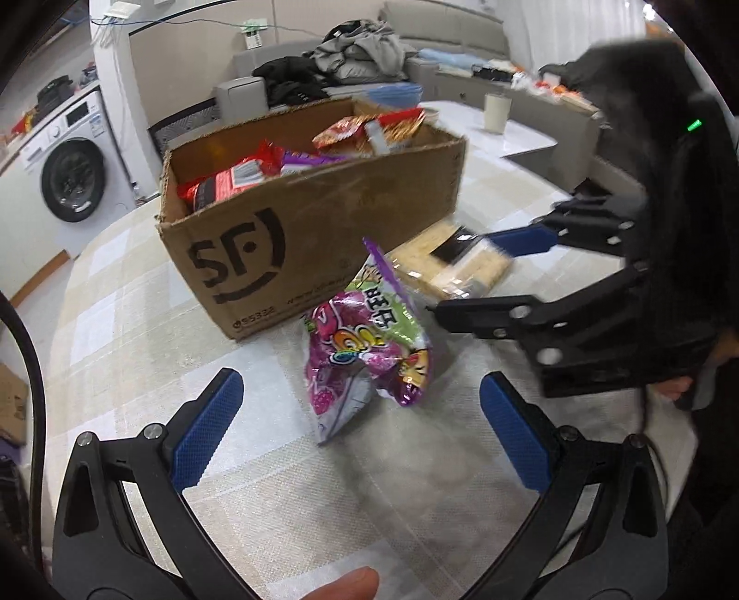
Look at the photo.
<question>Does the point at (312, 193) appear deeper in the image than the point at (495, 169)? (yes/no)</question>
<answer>no</answer>
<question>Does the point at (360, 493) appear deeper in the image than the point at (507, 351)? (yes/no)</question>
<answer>no</answer>
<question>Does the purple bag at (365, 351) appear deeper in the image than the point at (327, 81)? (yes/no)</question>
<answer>no</answer>
